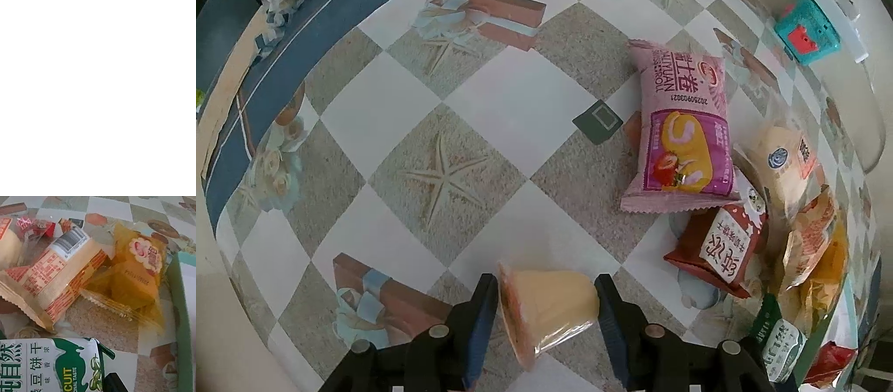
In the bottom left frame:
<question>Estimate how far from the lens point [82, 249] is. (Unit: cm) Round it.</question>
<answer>15 cm.</answer>
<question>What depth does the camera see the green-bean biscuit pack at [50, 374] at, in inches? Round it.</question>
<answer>4 in.</answer>
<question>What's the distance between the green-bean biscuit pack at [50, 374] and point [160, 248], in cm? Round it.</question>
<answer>15 cm.</answer>
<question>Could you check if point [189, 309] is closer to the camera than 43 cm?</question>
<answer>Yes.</answer>
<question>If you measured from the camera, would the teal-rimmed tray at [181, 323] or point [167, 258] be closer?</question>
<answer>The teal-rimmed tray at [181, 323].</answer>
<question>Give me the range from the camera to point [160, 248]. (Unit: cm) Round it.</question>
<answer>17 cm.</answer>
